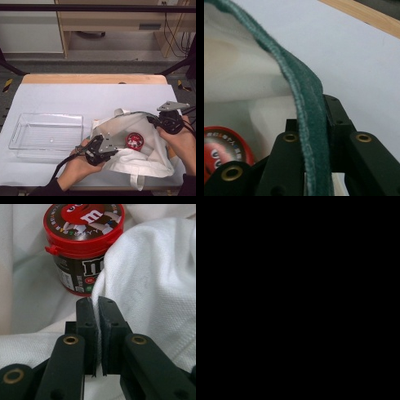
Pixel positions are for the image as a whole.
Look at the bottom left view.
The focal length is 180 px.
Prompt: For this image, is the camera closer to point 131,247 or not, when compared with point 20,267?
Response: Yes

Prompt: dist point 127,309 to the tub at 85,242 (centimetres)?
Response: About 5.5 centimetres

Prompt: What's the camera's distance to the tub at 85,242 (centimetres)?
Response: About 12.4 centimetres

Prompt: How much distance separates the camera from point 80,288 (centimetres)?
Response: About 17.3 centimetres

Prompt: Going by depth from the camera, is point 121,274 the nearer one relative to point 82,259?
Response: Yes

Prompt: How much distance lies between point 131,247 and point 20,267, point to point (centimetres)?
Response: About 14.6 centimetres

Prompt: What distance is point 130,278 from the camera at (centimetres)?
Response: About 11.7 centimetres

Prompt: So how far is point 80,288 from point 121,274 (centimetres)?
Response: About 6.6 centimetres

